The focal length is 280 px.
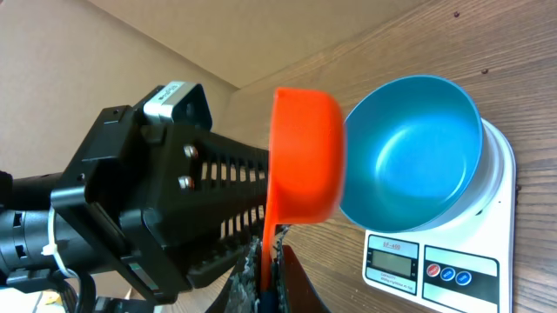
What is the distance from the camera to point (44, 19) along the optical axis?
28.18 inches

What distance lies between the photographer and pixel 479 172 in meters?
0.235

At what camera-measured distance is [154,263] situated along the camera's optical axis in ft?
0.418

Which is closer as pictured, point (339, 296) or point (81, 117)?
point (339, 296)

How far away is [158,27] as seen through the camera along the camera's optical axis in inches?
28.78

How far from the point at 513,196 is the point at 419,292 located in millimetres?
134

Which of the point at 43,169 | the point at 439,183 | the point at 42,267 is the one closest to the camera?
the point at 42,267

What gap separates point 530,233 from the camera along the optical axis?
258mm

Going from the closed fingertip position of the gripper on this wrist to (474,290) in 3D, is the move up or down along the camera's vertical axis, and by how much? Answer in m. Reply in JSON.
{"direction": "down", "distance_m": 0.092}

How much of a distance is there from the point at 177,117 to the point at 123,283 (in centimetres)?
88.1

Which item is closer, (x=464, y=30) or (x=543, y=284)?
(x=543, y=284)

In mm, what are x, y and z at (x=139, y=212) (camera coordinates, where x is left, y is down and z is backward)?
(53, 22, -109)

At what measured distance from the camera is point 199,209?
0.115 m

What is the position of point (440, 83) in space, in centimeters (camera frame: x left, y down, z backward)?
(-15.7, -6.9, -26.7)

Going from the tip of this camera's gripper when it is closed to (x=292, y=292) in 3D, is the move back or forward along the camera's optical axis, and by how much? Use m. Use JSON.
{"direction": "back", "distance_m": 0.032}

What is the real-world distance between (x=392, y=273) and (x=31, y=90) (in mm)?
910

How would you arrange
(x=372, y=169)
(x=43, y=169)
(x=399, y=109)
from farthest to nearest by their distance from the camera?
(x=43, y=169) > (x=372, y=169) > (x=399, y=109)

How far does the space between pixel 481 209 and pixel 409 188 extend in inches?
2.94

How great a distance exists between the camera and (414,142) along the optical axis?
0.336 meters

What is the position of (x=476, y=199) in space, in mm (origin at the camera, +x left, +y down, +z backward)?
(-188, 42, -263)

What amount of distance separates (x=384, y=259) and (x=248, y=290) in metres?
0.324

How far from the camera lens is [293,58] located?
705 millimetres

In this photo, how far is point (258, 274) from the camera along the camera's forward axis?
7.3 centimetres

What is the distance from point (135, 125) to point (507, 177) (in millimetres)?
318

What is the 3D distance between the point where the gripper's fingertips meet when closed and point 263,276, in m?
0.020

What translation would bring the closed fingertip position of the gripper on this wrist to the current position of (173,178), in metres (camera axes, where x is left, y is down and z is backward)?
(0.044, -0.025, -0.028)

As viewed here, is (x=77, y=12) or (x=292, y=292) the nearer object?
(x=292, y=292)
